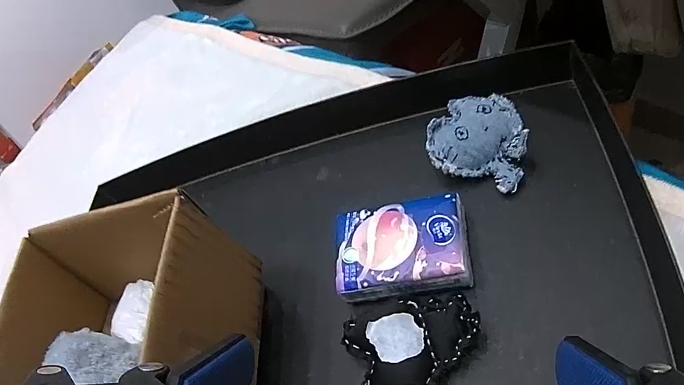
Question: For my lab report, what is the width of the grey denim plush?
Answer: The grey denim plush: about 2.4 inches.

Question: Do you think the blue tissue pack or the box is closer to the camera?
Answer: The closer one is the box.

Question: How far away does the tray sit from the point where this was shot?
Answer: It's 9.1 inches away.

